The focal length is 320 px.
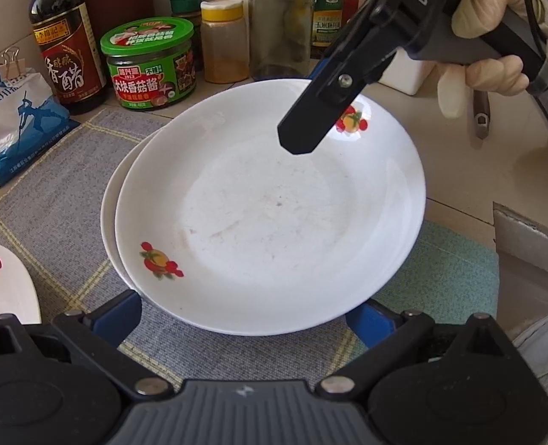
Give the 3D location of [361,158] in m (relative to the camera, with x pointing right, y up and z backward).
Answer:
(0.052, 0.038, -0.181)

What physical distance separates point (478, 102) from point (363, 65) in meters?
0.335

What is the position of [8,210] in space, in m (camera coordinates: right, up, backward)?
(-0.241, 0.010, -0.215)

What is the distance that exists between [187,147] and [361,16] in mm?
139

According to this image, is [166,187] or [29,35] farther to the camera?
[29,35]

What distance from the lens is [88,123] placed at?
28.9 cm

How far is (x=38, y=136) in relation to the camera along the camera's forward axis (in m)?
0.246

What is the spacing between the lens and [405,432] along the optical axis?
0.148 ft

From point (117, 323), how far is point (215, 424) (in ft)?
0.243

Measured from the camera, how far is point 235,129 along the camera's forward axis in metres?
0.215

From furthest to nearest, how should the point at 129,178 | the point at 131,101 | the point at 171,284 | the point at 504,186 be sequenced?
the point at 131,101, the point at 504,186, the point at 129,178, the point at 171,284

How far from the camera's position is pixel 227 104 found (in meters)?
0.210

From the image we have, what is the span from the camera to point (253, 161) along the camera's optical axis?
0.210 meters

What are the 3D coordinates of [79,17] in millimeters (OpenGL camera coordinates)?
(-199, 218, -235)

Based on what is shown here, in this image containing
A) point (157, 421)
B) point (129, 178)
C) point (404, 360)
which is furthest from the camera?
point (129, 178)

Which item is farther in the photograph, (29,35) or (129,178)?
(29,35)

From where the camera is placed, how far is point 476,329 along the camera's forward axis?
0.257ft

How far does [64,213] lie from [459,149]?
1.230ft

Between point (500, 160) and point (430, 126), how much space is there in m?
0.091

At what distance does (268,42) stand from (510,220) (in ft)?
0.961

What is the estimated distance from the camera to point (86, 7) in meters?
0.250

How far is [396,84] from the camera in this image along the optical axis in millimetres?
343

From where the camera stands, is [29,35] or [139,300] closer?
[139,300]
